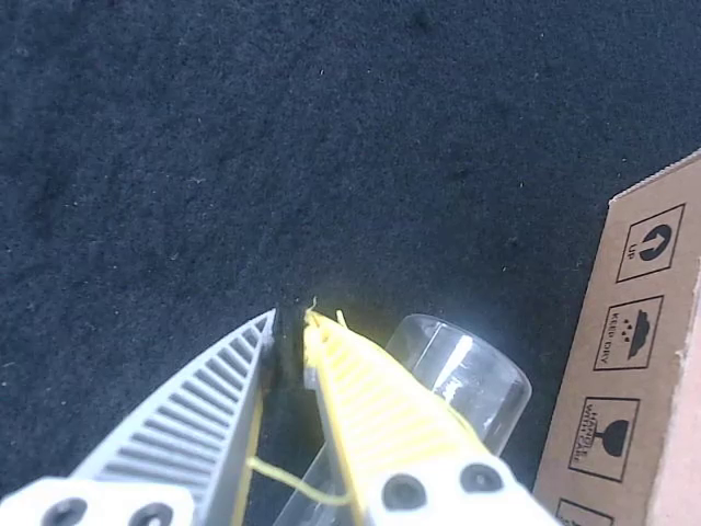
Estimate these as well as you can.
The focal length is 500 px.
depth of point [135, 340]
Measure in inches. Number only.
6.1
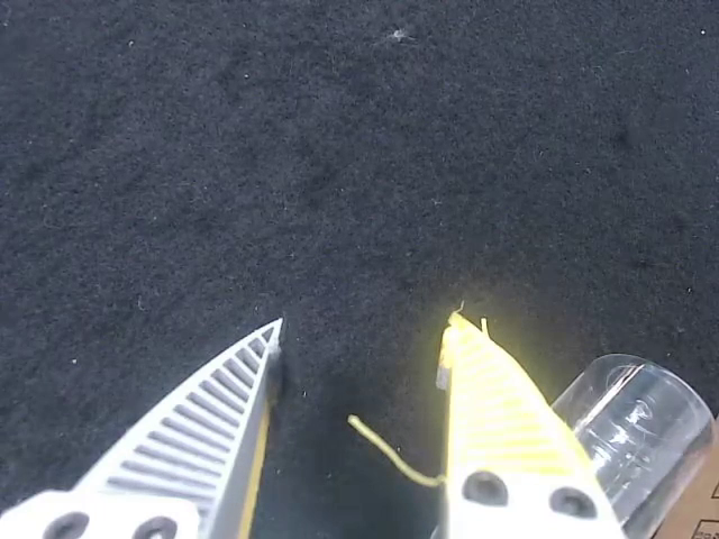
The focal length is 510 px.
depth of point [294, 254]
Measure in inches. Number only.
7.2
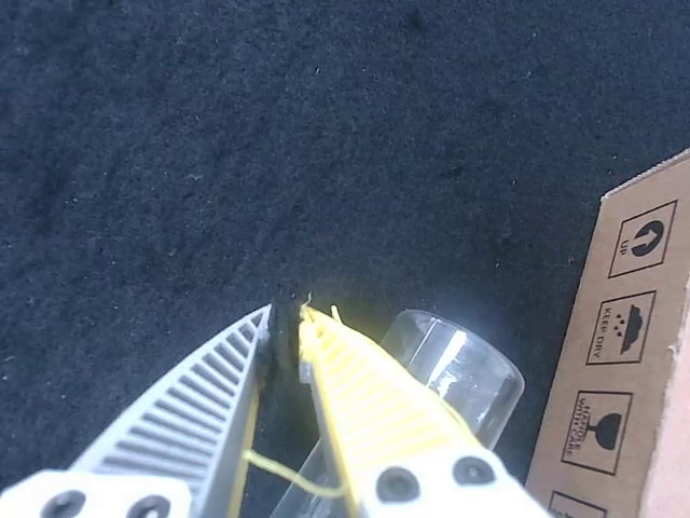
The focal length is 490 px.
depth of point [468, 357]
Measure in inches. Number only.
5.2
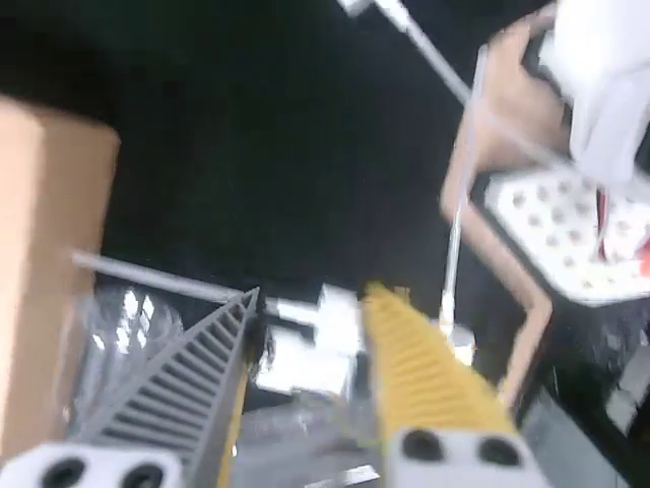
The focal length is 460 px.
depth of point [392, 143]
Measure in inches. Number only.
7.7
